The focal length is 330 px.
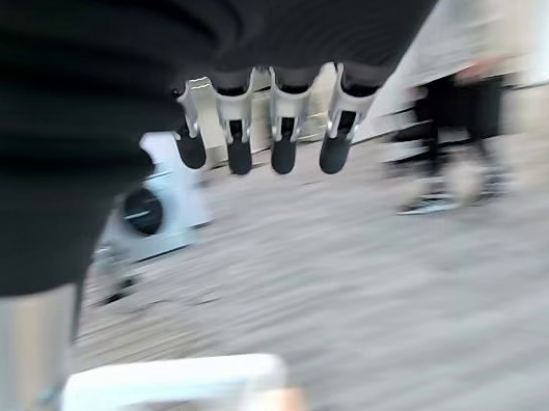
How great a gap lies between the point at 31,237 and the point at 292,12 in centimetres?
6.4

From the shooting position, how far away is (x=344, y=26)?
0.073m

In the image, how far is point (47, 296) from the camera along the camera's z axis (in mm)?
58

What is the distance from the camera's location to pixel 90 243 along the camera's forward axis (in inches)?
2.45

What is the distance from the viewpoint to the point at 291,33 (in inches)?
2.83

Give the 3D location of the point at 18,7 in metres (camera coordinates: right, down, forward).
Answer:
(-0.033, -0.026, 0.040)

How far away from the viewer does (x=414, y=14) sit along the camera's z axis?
7.4cm

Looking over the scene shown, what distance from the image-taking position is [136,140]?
2.35 inches

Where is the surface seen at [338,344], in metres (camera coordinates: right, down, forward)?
(0.232, 0.505, 1.203)

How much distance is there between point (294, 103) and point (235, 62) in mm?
83

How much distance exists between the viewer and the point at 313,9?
0.221 feet

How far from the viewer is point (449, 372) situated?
101.8 cm

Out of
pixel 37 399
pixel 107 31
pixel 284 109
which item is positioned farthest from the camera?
pixel 284 109

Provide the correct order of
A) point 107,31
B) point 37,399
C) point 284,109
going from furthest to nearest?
point 284,109 → point 37,399 → point 107,31

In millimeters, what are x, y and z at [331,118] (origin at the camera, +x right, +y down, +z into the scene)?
(26, -40, 154)

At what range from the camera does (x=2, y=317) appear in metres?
0.055

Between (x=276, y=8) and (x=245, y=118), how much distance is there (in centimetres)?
10.1

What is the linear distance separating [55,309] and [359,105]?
0.414 ft

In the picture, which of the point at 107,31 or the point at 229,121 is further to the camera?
the point at 229,121

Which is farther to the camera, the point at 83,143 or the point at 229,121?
the point at 229,121

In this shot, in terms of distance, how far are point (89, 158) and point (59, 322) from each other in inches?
1.42
